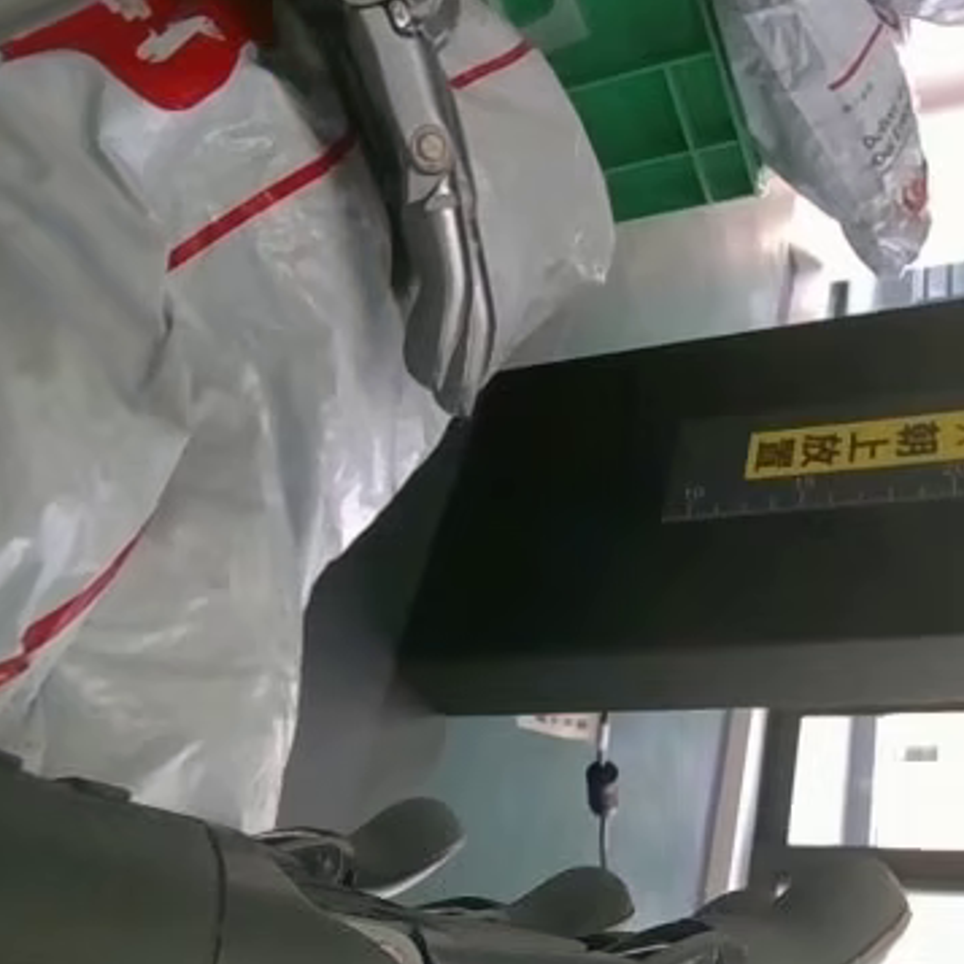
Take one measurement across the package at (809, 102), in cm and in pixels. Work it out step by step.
Real size ≈ 7.4 cm
Opposite edges: (750, 121), (902, 74)
Size in pixels = sqrt((902 - 750)^2 + (121 - 74)^2) = 159 px
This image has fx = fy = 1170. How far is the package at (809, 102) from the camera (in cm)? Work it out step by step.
Depth = focal length * real size / size in pixels = 1170 * 7.4 / 159 = 54.5 cm
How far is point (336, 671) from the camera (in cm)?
37.5
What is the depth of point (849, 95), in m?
0.536
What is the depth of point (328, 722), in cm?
36.9
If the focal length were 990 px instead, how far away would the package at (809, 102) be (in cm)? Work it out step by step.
Depth = focal length * real size / size in pixels = 990 * 7.4 / 159 = 46.1 cm
